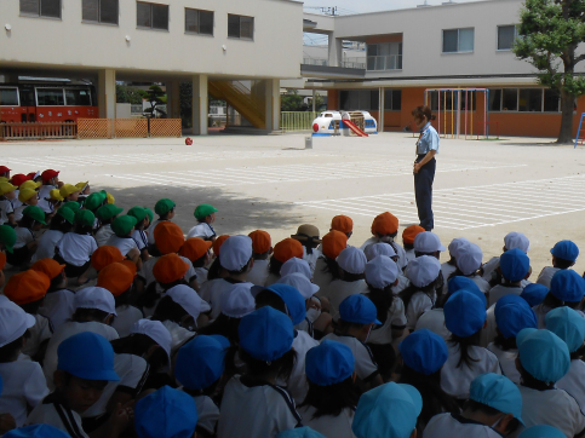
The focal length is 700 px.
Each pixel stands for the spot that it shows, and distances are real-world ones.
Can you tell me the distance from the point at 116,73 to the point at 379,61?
17.9 metres

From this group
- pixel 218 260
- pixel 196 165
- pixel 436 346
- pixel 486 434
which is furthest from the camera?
pixel 196 165

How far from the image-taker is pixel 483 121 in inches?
1482

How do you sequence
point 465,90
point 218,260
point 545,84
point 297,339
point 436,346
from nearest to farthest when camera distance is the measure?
point 436,346, point 297,339, point 218,260, point 545,84, point 465,90

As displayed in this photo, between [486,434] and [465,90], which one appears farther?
[465,90]

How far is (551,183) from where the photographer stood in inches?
580

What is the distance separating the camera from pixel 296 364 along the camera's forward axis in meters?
3.31

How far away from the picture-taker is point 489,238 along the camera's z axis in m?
8.51

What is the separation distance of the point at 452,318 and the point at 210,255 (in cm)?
278

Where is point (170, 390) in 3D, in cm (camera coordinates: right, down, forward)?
(-39, 55, 232)

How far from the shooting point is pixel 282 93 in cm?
5723

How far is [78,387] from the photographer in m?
2.93

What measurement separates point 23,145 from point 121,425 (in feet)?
81.3

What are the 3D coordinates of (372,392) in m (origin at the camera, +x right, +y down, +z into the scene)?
(0.26, 0.56, 2.28)

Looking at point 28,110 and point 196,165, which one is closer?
point 196,165

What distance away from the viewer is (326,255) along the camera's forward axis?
203 inches

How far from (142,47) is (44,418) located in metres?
30.7

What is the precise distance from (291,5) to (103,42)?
36.0ft

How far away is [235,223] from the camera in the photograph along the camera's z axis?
9550mm

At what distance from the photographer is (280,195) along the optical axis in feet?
41.4

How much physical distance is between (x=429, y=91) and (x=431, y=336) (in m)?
36.1

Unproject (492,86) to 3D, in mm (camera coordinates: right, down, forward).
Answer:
(10704, -7104, 36200)

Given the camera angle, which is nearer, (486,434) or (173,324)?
(486,434)
